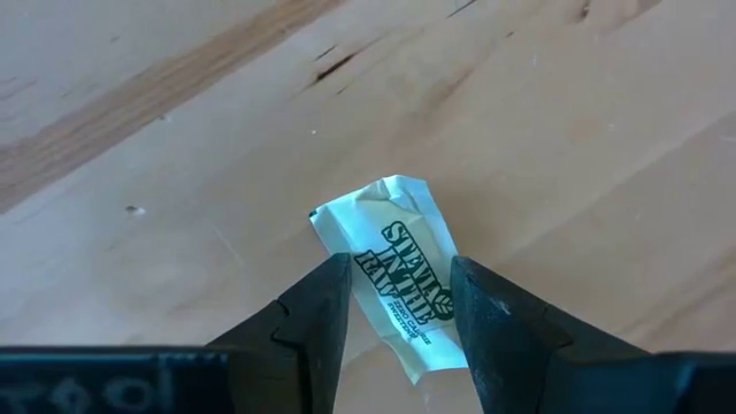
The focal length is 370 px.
Q1. To point the jaws dead-on at the pale green-and-white packet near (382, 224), how much should they move horizontally and vertically in the gripper's own frame in centimeters? Number only. Count left and down as positive.
A1. +0.7, -1.8

Q2. Need depth of the pale green-and-white packet from the camera. I need it in centimeters. Number only.
A2. 9.9

